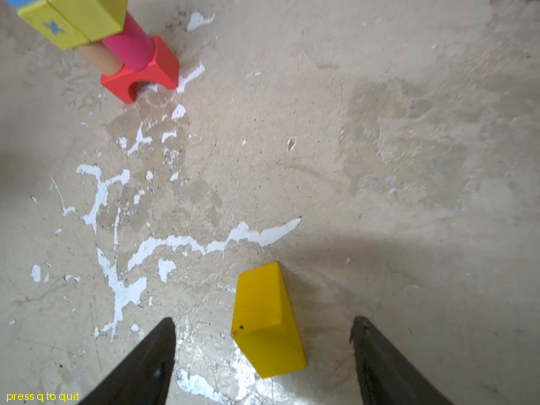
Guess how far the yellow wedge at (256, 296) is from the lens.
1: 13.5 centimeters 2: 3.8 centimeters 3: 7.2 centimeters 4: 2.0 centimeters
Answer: 1: 13.5 centimeters
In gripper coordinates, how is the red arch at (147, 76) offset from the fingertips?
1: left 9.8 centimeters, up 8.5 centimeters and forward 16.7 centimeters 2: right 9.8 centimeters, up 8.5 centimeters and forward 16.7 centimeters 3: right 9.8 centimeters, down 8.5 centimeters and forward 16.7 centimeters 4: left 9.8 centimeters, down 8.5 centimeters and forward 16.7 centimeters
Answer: 1: left 9.8 centimeters, up 8.5 centimeters and forward 16.7 centimeters
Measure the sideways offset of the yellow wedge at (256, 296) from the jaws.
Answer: Left 0.2 centimeters.
